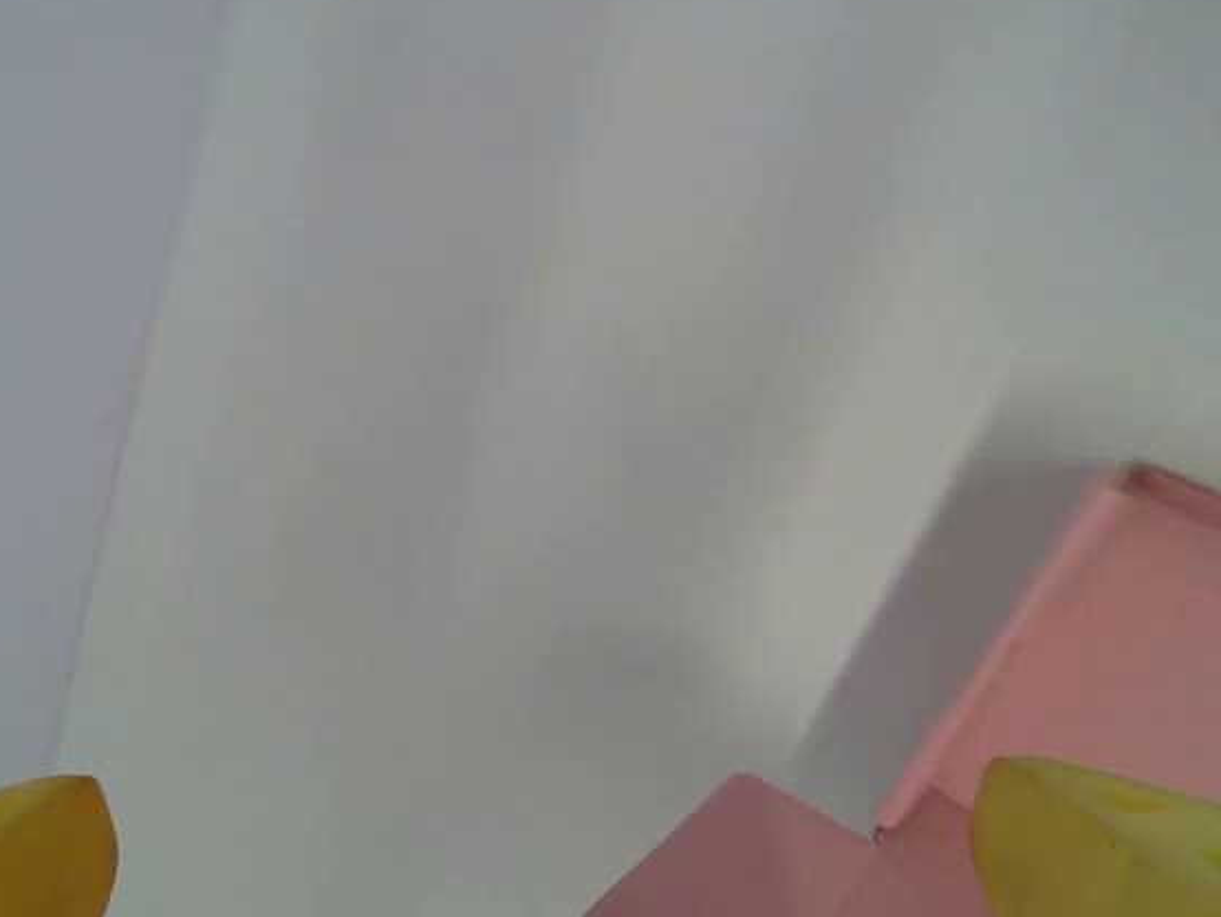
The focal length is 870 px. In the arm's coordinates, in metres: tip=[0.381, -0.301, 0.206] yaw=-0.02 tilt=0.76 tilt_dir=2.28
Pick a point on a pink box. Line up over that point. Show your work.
Pink box: at (1045, 673)
Going straight down, the gripper lands at: (879, 659)
Offset right in the picture ≈ 0.042 m
Offset up in the picture ≈ -0.001 m
Picture right, in the arm's axes = (cos(yaw), sin(yaw)) = (cos(-0.02), sin(-0.02)) = (1.000, -0.020)
Picture up, in the arm's axes = (-sin(yaw), cos(yaw)) = (0.020, 1.000)
Move = offset right × picture right + offset up × picture up = 0.042 × (1.000, -0.020) + (-0.001) × (0.020, 1.000) = (0.042, -0.002) m
Goal = tip + move = (0.381, -0.301) + (0.042, -0.002) = (0.423, -0.303) m
Distance to move = √(0.042² + (-0.002)²) = 0.042 m
Lined up before the move (within 0.02 m)? 0.042 ≥ 0.02, so no
